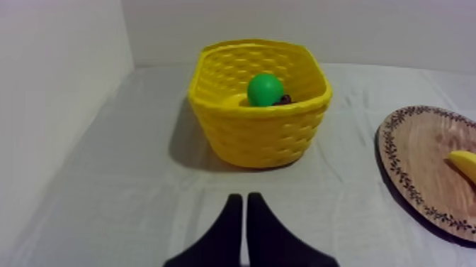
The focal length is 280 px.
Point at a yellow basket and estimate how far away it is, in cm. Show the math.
Location: (258, 135)
Edge pixels: (188, 97), (325, 110)
Span in pixels = √((325 − 188)² + (110 − 97)²) = 138 px
Real span ≈ 16.7 cm
Distance = focal length × real span / span in pixels = 280 × 16.7 / 138 = 33.9 cm
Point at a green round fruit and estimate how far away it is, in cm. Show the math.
Location: (264, 89)
Edge pixels: (248, 90), (283, 90)
Span in pixels = 283 − 248 = 35 px
Real span ≈ 5.8 cm
Distance = focal length × real span / span in pixels = 280 × 5.8 / 35 = 46.4 cm
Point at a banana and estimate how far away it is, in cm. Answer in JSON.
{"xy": [465, 163], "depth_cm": 31.8}
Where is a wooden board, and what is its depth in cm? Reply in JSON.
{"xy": [418, 149], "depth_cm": 37.6}
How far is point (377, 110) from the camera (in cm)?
47.4
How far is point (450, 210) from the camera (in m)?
0.277
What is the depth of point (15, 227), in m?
0.280
